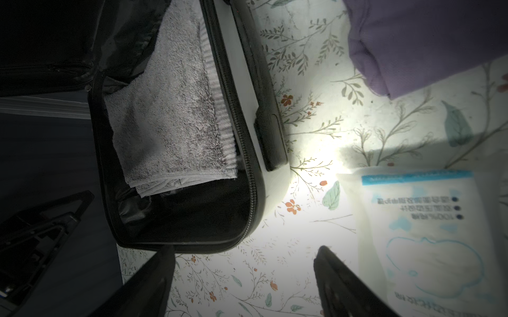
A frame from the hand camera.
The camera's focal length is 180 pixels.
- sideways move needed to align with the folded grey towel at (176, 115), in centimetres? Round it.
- 10 cm left
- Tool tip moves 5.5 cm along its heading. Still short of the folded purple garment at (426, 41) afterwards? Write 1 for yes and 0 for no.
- 1
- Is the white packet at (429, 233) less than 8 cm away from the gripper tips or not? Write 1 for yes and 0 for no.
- 0
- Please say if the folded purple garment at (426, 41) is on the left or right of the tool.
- right
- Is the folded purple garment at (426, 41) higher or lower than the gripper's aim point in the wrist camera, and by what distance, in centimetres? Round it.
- 10 cm up
